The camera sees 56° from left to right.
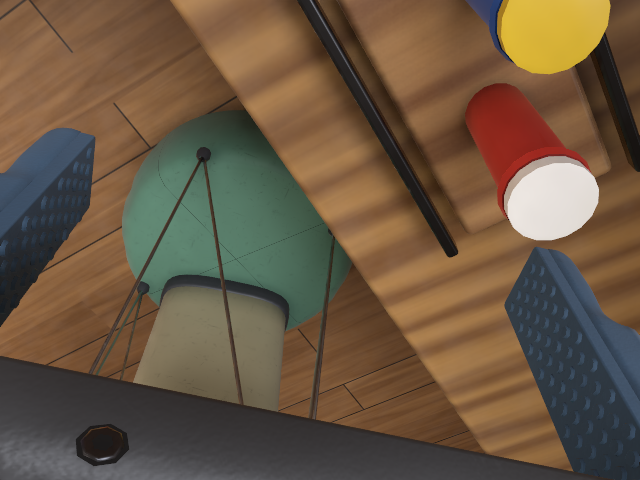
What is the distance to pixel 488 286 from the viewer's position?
55.6 centimetres

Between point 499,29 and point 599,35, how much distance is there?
4.5 cm

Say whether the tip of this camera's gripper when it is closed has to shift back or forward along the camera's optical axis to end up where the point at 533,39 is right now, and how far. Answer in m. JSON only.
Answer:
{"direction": "forward", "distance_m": 0.121}

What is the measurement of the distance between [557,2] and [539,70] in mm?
30

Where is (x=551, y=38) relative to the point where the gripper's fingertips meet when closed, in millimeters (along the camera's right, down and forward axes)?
(106, -88, 121)

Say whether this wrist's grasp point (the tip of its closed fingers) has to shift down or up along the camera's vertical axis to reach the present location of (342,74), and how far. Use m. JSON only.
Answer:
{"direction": "up", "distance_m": 0.107}

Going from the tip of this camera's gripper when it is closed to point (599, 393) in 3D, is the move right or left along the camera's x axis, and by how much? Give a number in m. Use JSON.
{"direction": "right", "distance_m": 0.055}

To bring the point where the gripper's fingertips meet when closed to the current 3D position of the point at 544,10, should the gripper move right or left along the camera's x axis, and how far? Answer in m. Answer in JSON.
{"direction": "right", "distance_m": 0.101}

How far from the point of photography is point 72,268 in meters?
1.605

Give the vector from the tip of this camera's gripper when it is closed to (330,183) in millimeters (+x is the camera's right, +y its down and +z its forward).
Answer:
(10, -43, 347)

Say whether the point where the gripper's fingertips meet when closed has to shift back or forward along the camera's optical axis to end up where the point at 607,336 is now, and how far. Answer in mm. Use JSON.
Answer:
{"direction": "back", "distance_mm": 29}

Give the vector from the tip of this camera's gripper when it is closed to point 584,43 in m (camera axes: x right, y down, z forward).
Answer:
(0.122, -0.086, 0.122)

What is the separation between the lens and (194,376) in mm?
1100

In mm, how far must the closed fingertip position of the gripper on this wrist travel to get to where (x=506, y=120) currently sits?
254

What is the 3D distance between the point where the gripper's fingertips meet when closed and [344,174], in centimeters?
34.6

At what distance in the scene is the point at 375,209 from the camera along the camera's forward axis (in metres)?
0.513

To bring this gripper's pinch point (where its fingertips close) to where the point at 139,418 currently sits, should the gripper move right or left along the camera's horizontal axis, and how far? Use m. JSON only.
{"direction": "left", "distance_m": 0.017}

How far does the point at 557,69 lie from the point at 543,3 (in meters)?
0.032

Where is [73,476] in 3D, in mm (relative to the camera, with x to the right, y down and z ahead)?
(-22, 21, 53)

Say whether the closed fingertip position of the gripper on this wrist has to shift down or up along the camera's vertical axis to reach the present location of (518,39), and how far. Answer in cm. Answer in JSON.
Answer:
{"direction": "up", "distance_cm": 8.8}
